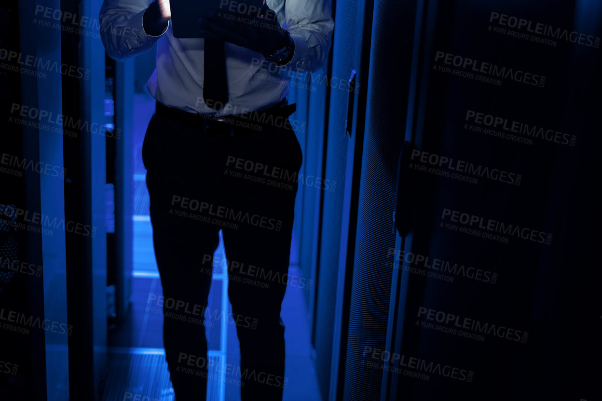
Range to the black belt @ 231,121? Use meters.

2.18 m.

Distance of the surface at 207,121 from the lens? Use meters.

2.18 m.

Out of the surface at 601,98 and the surface at 428,286, which is closer in?

The surface at 601,98.

